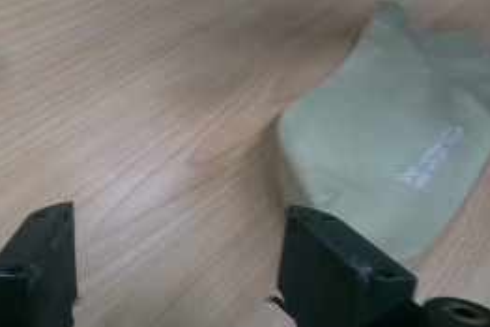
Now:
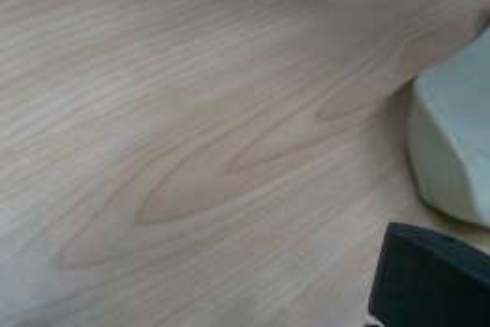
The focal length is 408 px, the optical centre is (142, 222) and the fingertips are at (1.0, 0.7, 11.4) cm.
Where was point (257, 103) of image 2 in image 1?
[126, 157]
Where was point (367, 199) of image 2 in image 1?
[242, 247]
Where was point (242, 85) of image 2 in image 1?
[111, 138]
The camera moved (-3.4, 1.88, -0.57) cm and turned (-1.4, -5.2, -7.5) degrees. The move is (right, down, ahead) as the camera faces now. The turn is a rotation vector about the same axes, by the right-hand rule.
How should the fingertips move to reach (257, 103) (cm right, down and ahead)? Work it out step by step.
Same point in image 1: (126, 157)
Lens distortion: small
Without the rotation = (126, 157) rotated by (1.4, 5.2, 7.5) degrees = (172, 148)
Parallax in x = 172 - 257 = -85 px
Pixels from centre = 172 - 142 = 30 px
Depth = (focal length · move right - pixels from centre · move ahead) / parallax = (408 · (-3.4) - 30 · (-0.57)) / (-85) = (-1387.2 - (-17.1)) / (-85) = -1370.1 / (-85) = 16.1 cm
Right of the camera = (x - centre x) · depth / focal length = (257 - 142) · 16.1 / 408 = 4.5 cm
Down from the camera = (y - centre y) · depth / focal length = (103 - 222) · 16.1 / 408 = -4.7 cm
From the fingertips = (right, down, depth) - fingertips = (4.5, -4.7, 16.1) - (1.0, 0.7, 11.4) = (3.5, -5.4, 4.7) cm
Between the fingers? no
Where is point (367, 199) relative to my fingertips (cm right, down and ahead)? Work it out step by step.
Same point in image 1: (242, 247)
Lens distortion: small
Without the rotation = (242, 247) rotated by (1.4, 5.2, 7.5) degrees = (278, 253)
Parallax in x = 278 - 367 = -89 px
Pixels from centre = 278 - 142 = 136 px
Depth = (focal length · move right - pixels from centre · move ahead) / parallax = (408 · (-3.4) - 136 · (-0.57)) / (-89) = (-1387.2 - (-77.52)) / (-89) = -1309.68 / (-89) = 14.7 cm
Right of the camera = (x - centre x) · depth / focal length = (367 - 142) · 14.7 / 408 = 8.1 cm
Down from the camera = (y - centre y) · depth / focal length = (199 - 222) · 14.7 / 408 = -0.8 cm
From the fingertips = (right, down, depth) - fingertips = (8.1, -0.8, 14.7) - (1.0, 0.7, 11.4) = (7.1, -1.5, 3.3) cm
Between the fingers? no
